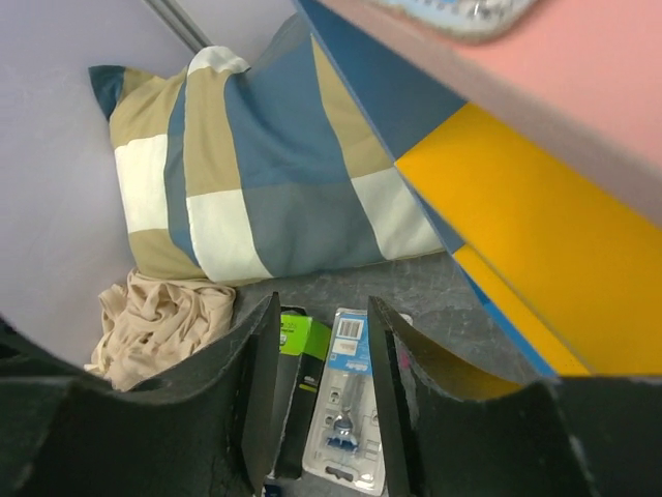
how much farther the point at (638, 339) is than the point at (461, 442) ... 10 cm.
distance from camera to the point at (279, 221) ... 50 cm.
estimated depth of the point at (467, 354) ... 44 cm.
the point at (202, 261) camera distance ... 57 cm.
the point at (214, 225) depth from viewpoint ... 55 cm.
